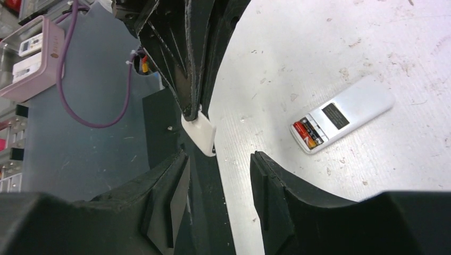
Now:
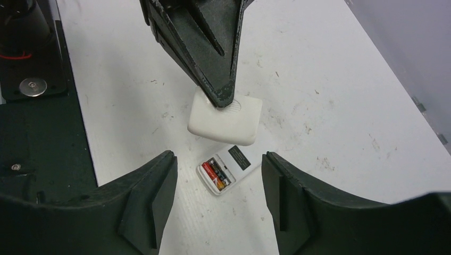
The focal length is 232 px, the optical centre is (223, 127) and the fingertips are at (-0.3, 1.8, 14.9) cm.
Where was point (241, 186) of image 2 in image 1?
[339, 146]
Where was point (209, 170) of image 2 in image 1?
[300, 129]
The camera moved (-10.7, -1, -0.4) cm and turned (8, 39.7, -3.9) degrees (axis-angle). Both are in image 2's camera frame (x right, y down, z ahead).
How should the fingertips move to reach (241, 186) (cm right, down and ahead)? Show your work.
In image 1: (339, 146)
Lens distortion: small
Corrected for the turn = (339, 146) rotated by (-8, -39.7, 3.9) degrees = (167, 180)
Disparity in x = 167 − 241 = -74 px
Pixels from centre = 167 − 223 = -56 px
Depth = (focal length × move right − pixels from centre × move ahead) / disparity = (232 × (-10.7) − (-56) × (-0.4)) / (-74) = (-2482.4 − 22.4) / (-74) = -2504.8 / (-74) = 33.8 cm
Right of the camera = (x − centre x) × depth / focal length = (241 − 223) × 33.8 / 232 = 2.6 cm
Down from the camera = (y − centre y) × depth / focal length = (186 − 127) × 33.8 / 232 = 8.6 cm
Offset = (right, down, depth) − fingertips = (2.6, 8.6, 33.8) − (-0.3, 1.8, 14.9) = (2.9, 6.8, 18.9) cm
Between the fingers? no
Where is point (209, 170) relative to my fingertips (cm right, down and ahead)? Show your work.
In image 1: (300, 129)
Lens distortion: small
Corrected for the turn = (300, 129) rotated by (-8, -39.7, 3.9) degrees = (131, 163)
Disparity in x = 131 − 209 = -78 px
Pixels from centre = 131 − 223 = -92 px
Depth = (focal length × move right − pixels from centre × move ahead) / disparity = (232 × (-10.7) − (-92) × (-0.4)) / (-78) = (-2482.4 − 36.8) / (-78) = -2519.2 / (-78) = 32.3 cm
Right of the camera = (x − centre x) × depth / focal length = (209 − 223) × 32.3 / 232 = -1.9 cm
Down from the camera = (y − centre y) × depth / focal length = (170 − 127) × 32.3 / 232 = 6.0 cm
Offset = (right, down, depth) − fingertips = (-1.9, 6.0, 32.3) − (-0.3, 1.8, 14.9) = (-1.6, 4.2, 17.4) cm
Between the fingers? no
